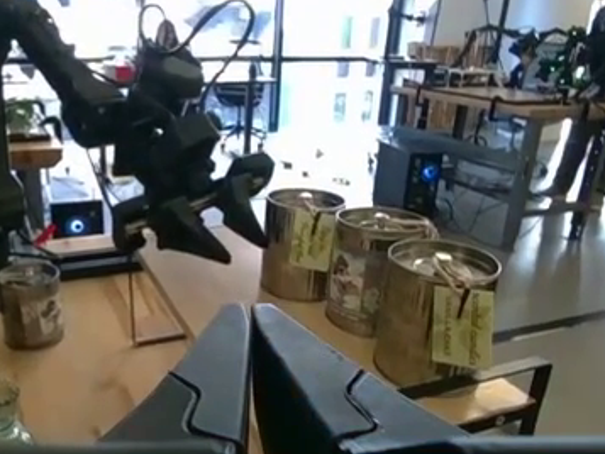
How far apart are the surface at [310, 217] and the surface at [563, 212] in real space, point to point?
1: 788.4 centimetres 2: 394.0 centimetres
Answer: 2
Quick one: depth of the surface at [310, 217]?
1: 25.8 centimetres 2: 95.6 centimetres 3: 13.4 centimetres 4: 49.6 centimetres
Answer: 4
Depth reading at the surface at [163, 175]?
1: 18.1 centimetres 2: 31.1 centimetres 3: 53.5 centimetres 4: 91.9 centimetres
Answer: 3
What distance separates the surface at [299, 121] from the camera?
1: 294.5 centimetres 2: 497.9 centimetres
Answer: 2
